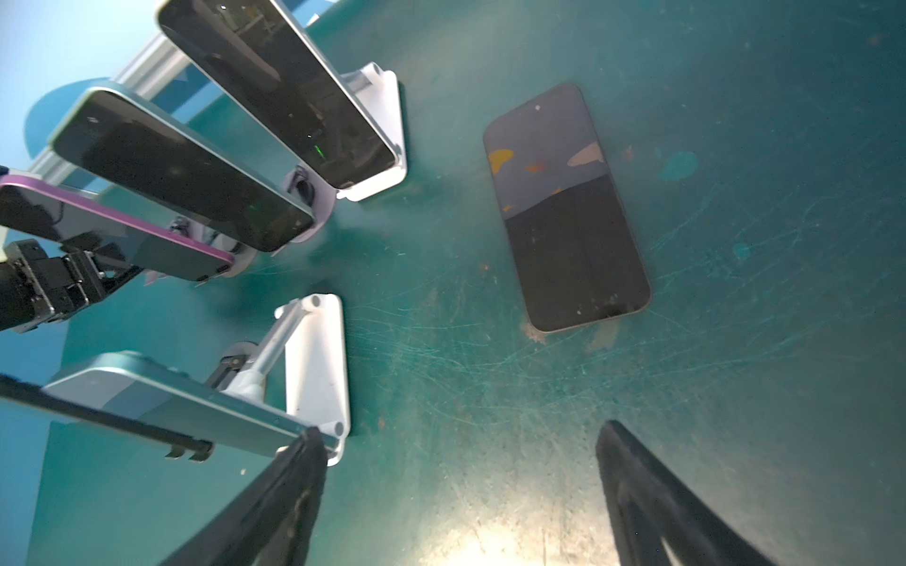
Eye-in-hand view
Viewing the camera frame through a mirror by mistake, on which side of the gripper would the black phone at pixel [118, 136] seem to be, left or right?
Right.
To protect a centred gripper from the black phone at pixel [118, 136], on which side should a bumper pad go, right or left?
Left.
